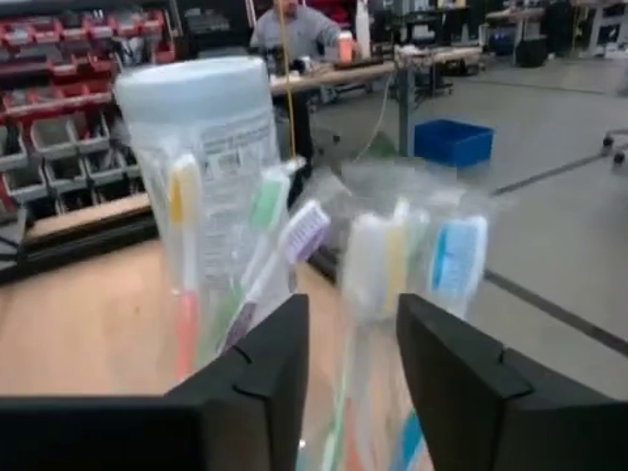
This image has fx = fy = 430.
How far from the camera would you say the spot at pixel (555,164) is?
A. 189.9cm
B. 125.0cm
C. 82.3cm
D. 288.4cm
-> D.
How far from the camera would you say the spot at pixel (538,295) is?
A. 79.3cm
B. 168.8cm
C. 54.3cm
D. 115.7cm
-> B.
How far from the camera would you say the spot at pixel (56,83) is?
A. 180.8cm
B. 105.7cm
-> A.
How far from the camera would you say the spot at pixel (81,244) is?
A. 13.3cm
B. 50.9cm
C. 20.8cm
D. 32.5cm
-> B.
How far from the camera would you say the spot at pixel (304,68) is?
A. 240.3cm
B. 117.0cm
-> A.
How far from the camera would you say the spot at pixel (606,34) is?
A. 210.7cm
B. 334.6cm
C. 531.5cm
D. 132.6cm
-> C.
